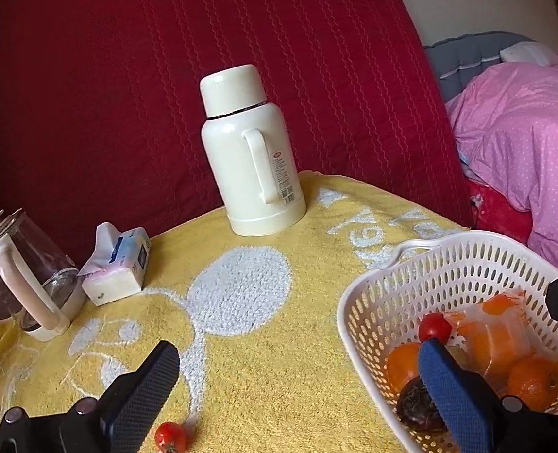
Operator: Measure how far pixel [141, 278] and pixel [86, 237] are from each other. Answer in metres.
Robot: 0.624 m.
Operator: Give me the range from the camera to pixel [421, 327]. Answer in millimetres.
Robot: 203 mm.
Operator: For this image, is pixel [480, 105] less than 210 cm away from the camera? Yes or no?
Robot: Yes.
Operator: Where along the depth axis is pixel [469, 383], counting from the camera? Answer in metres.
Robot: 0.068 m.
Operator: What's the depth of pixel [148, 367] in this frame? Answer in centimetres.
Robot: 8.6 cm.
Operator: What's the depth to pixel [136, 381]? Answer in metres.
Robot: 0.078 m.
